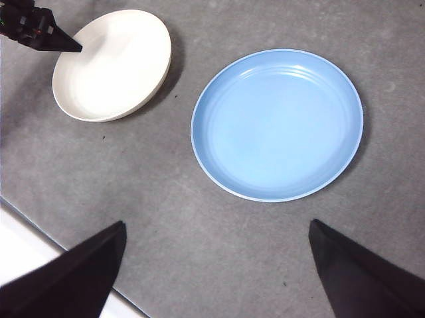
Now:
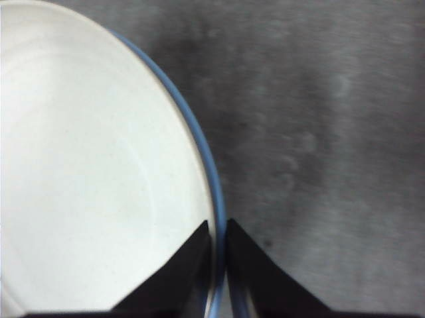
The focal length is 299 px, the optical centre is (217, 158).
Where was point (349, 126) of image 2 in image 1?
[385, 107]
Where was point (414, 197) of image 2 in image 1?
[408, 149]
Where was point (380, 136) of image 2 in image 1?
[400, 116]
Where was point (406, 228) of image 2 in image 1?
[399, 163]
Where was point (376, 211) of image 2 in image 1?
[386, 151]
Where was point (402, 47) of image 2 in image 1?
out of view
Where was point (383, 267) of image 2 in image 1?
[381, 179]
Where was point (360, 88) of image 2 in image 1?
[397, 90]
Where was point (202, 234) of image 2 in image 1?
on the gripper
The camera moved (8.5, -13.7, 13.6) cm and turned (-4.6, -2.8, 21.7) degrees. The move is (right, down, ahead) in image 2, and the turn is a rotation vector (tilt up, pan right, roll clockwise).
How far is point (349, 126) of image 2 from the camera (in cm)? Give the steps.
Same point in image 1: (385, 107)
Lens distortion: small
Corrected for the turn = (385, 107) rotated by (4.6, 2.8, -21.7) degrees = (372, 16)
Shift in y = 16 - 126 = -110 px
Pixels from centre = 16 - 158 = -142 px
Depth = (focal length · move down - pixels from centre · move ahead) / shift = (299 · (-13.7) - (-142) · 13.6) / (-110) = (-4096.3 - (-1931.2)) / (-110) = -2165.1 / (-110) = 19.7 cm
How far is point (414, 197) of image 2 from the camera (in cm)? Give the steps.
Same point in image 1: (408, 149)
Lens distortion: small
Corrected for the turn = (408, 149) rotated by (4.6, 2.8, -21.7) degrees = (410, 48)
Shift in y = 48 - 197 = -149 px
Pixels from centre = 48 - 158 = -110 px
Depth = (focal length · move down - pixels from centre · move ahead) / shift = (299 · (-13.7) - (-110) · 13.6) / (-149) = (-4096.3 - (-1496)) / (-149) = -2600.3 / (-149) = 17.5 cm
